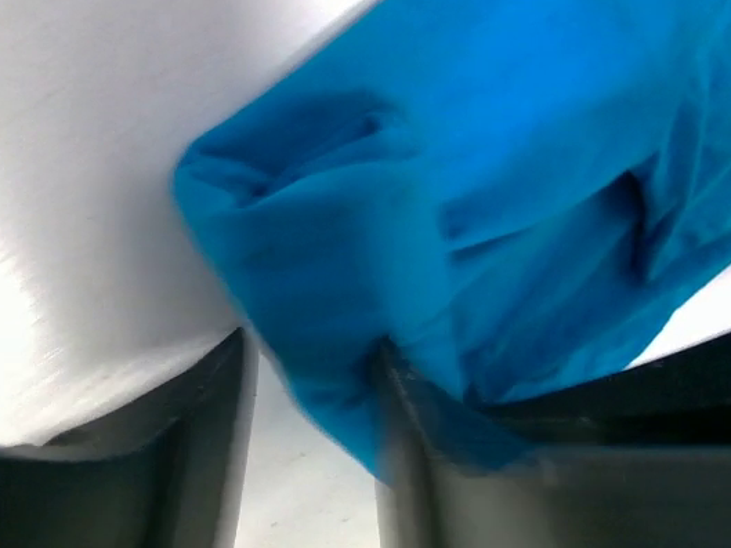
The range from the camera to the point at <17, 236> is 11.2 cm.
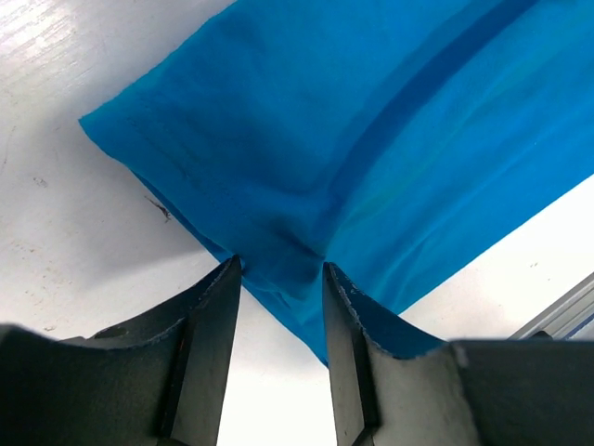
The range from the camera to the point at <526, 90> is 17.4 cm.
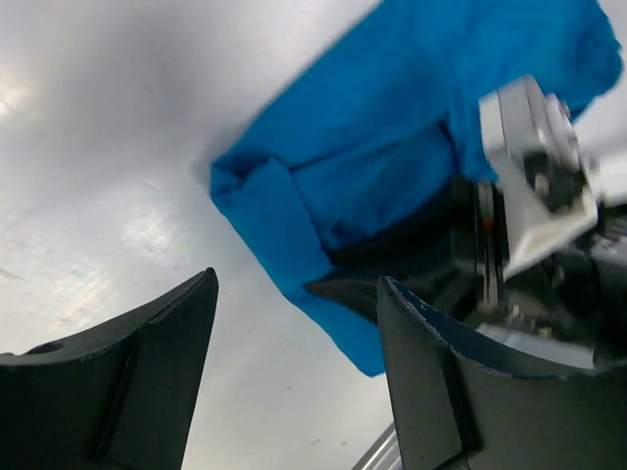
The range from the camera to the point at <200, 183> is 22.9 cm.
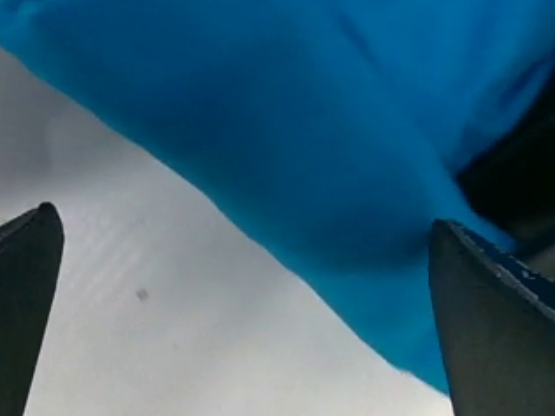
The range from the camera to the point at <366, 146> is 16.2 cm.
